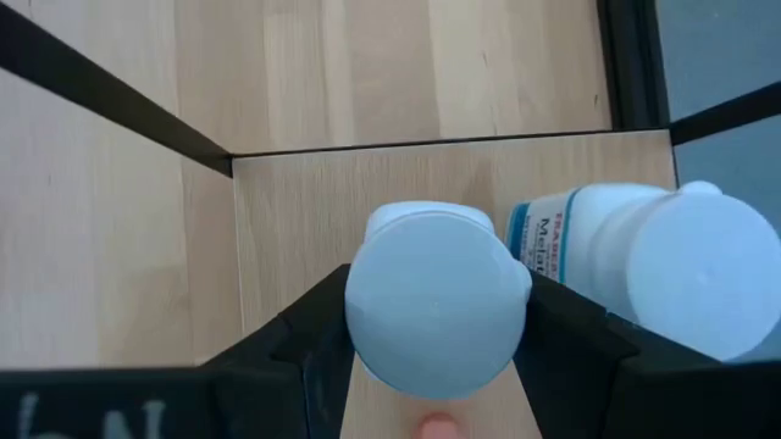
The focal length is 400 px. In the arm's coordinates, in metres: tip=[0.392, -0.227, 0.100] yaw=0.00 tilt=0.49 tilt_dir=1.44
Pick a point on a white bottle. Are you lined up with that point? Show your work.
White bottle: pixel (433, 310)
Spot straight below the gripper: (426, 283)
Gap right in the image ≈ -0.003 m
Gap up in the image ≈ -0.004 m
Image right, in the arm's axes = (cos(yaw), sin(yaw)) = (cos(0.00), sin(0.00)) = (1.000, 0.000)
Image up, in the arm's axes = (-sin(yaw), cos(yaw)) = (0.000, 1.000)
Move = gap right × image right + gap up × image up = -0.003 × (1.000, 0.000) + (-0.004) × (0.000, 1.000) = (-0.003, -0.004) m
Goal = tip + move = (0.392, -0.227) + (-0.003, -0.004) = (0.389, -0.231) m
Distance to move = √((-0.003)² + (-0.004)²) = 0.005 m
Lined up (within 0.02 m)? 0.005 < 0.02, so yes
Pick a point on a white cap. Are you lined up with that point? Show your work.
White cap: pixel (367, 329)
Spot straight below the gripper: (426, 283)
Gap right in the image ≈ -0.016 m
Gap up in the image ≈ -0.009 m
Image right, in the arm's axes = (cos(yaw), sin(yaw)) = (cos(0.00), sin(0.00)) = (1.000, 0.000)
Image up, in the arm's axes = (-sin(yaw), cos(yaw)) = (0.000, 1.000)
Move = gap right × image right + gap up × image up = -0.016 × (1.000, 0.000) + (-0.009) × (0.000, 1.000) = (-0.016, -0.009) m
Goal = tip + move = (0.392, -0.227) + (-0.016, -0.009) = (0.376, -0.236) m
Distance to move = √((-0.016)² + (-0.009)²) = 0.018 m
Lined up (within 0.02 m)? 0.018 < 0.02, so yes
